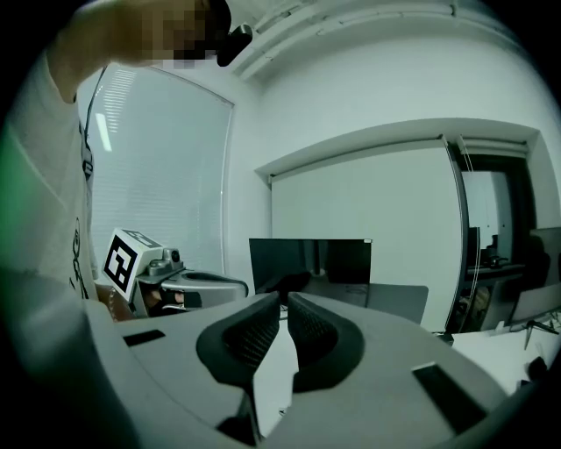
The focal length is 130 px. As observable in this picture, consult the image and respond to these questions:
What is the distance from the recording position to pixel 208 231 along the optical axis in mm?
829

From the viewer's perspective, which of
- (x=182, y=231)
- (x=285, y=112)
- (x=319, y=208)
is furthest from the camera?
(x=285, y=112)

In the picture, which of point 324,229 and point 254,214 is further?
point 254,214

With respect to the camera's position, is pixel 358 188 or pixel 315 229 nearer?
pixel 358 188

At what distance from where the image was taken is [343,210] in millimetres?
803

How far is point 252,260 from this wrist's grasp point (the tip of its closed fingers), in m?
0.68

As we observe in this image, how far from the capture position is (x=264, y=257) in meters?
0.70

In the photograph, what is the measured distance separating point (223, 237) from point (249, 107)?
1.41m

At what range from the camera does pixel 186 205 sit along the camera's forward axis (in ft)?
2.38

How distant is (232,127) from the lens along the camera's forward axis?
100.1 centimetres

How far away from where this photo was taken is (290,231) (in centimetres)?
104.8

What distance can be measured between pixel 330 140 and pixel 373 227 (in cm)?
59.0

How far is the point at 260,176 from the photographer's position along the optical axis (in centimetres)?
121.2

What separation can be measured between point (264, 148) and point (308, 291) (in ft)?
3.90

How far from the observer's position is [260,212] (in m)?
1.19

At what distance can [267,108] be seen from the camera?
1.19 m

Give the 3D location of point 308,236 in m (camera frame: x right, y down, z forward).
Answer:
(0.191, 0.075, 0.945)

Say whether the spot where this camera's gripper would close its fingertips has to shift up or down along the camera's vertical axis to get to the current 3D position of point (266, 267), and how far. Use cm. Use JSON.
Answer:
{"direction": "down", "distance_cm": 17.1}

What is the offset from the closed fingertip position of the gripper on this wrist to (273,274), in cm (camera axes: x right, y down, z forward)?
(-3.7, 19.3, 54.8)

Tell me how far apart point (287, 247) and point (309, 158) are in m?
0.68

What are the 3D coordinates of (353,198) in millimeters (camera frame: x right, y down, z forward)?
(445, -171, 767)

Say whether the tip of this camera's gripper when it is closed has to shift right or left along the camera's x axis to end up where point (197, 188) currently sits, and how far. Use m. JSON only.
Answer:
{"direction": "left", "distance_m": 0.563}

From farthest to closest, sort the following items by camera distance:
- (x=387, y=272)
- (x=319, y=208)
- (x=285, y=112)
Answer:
(x=285, y=112) > (x=319, y=208) > (x=387, y=272)

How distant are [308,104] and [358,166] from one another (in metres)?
0.67

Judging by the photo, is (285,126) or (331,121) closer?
(331,121)

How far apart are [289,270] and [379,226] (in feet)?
1.86

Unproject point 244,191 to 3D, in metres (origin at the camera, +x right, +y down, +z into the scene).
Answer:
(-0.322, -0.288, 1.071)
